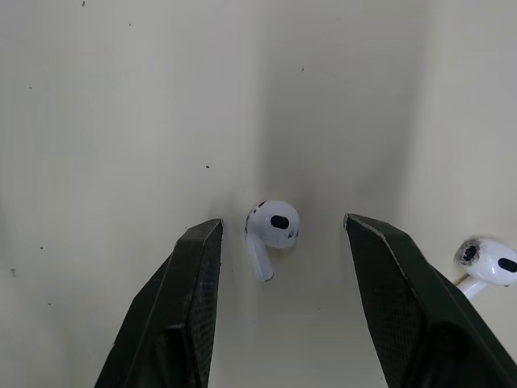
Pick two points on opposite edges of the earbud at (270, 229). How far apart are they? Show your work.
Physical span ~ 2.2 cm
Endpoints: (252, 259), (287, 204)
Span in the image = sqrt((287 - 252)**2 + (259 - 204)**2) = 65 px
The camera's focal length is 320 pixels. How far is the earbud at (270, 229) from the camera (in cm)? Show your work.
Distance from the camera = focal length * physical span / span in the image = 320 * 2.2 / 65 = 10.8 cm
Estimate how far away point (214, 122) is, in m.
0.10
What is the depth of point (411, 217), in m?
0.11
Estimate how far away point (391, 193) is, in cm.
10.5
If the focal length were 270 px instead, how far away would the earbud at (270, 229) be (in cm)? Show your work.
Distance from the camera = focal length * physical span / span in the image = 270 * 2.2 / 65 = 9.1 cm
